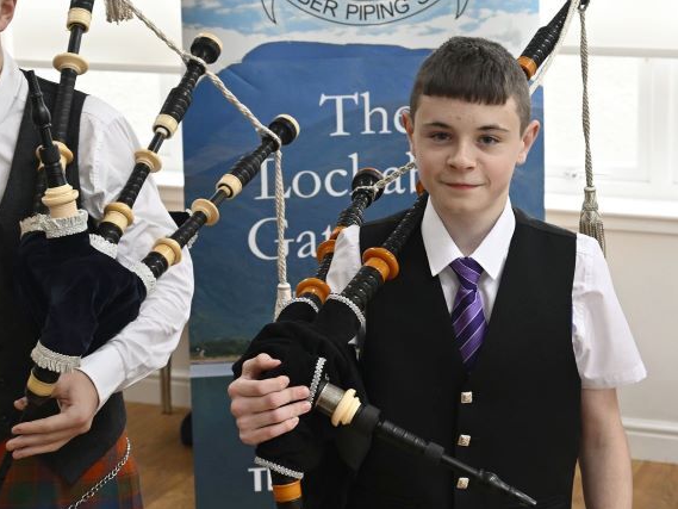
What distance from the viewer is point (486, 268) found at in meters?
1.70

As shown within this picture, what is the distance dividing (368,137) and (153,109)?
207cm

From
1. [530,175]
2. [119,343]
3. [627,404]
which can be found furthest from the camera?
[627,404]

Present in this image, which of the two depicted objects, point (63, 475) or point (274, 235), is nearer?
point (63, 475)

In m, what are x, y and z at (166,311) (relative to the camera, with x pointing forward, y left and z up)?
(2.04, 0.24, -0.08)

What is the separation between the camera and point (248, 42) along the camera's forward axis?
9.05 feet

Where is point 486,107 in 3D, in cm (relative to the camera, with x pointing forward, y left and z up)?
(164, -17, 17)

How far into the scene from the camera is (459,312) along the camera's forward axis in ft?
5.55

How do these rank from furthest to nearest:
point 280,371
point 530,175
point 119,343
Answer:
1. point 530,175
2. point 119,343
3. point 280,371

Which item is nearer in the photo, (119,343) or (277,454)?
(277,454)

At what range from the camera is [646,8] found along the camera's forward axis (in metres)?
3.83

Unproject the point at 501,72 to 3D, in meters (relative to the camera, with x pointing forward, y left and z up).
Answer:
(1.67, -0.19, 0.21)

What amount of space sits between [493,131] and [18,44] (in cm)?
313

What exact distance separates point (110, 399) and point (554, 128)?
2.45 m

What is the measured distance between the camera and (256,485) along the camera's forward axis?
2.92 metres

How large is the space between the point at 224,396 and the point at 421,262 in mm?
1282

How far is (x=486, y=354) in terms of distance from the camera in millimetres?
1669

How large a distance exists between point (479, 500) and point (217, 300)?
4.23 feet

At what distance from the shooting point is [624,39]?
12.7 ft

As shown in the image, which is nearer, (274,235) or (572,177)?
(274,235)

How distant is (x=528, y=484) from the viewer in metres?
1.70

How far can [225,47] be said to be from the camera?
2757 millimetres

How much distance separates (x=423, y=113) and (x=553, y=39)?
0.52 metres
